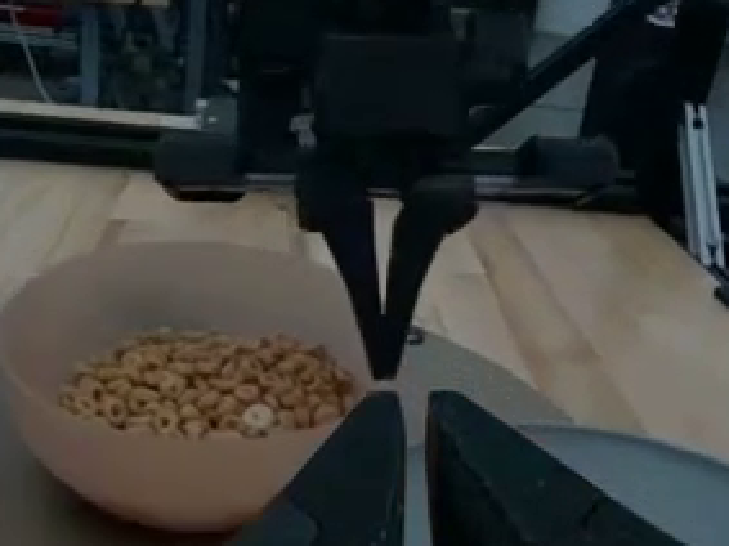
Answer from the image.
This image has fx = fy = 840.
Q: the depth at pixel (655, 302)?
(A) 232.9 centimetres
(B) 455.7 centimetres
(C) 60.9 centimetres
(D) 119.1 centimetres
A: C
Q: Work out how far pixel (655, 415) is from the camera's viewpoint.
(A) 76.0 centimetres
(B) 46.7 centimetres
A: B
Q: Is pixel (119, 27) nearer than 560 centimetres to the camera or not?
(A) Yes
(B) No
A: A
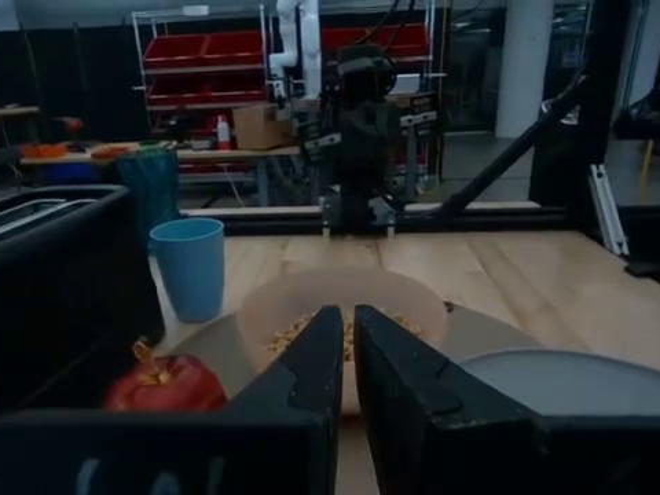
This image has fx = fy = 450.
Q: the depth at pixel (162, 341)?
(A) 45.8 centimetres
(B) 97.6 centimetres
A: A
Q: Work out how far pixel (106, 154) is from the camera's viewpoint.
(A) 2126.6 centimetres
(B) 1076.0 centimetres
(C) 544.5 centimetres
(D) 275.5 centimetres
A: D
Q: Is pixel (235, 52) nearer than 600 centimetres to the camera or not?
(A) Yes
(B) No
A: A
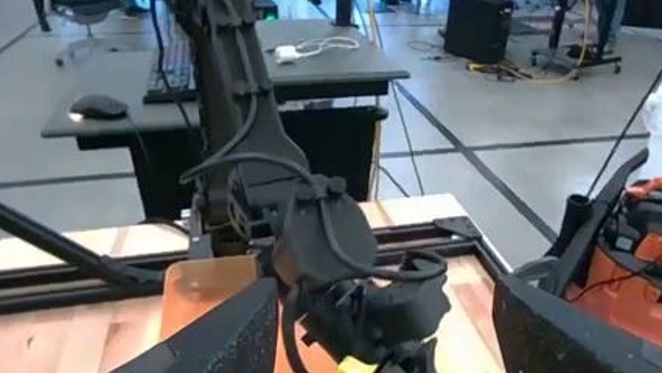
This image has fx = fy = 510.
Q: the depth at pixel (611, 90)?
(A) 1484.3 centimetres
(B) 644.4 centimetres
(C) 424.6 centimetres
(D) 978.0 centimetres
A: C
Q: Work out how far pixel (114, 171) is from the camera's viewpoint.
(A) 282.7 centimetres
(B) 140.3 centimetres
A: A
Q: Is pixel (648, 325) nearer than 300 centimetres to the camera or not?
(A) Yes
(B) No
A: A
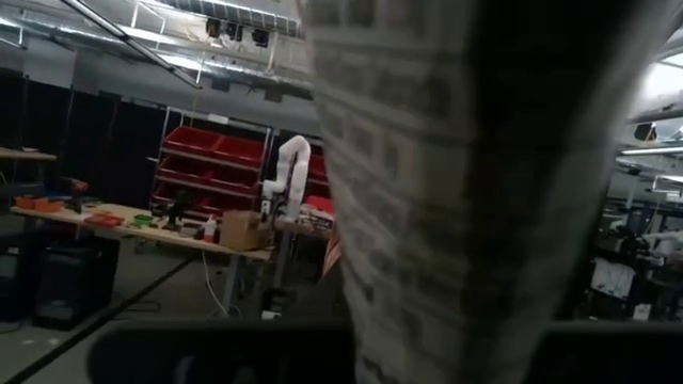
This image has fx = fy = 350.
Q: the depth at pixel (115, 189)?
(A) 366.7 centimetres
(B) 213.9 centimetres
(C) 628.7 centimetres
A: A
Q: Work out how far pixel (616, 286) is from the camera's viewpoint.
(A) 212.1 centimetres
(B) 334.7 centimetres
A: B
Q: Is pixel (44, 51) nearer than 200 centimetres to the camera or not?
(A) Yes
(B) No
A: B
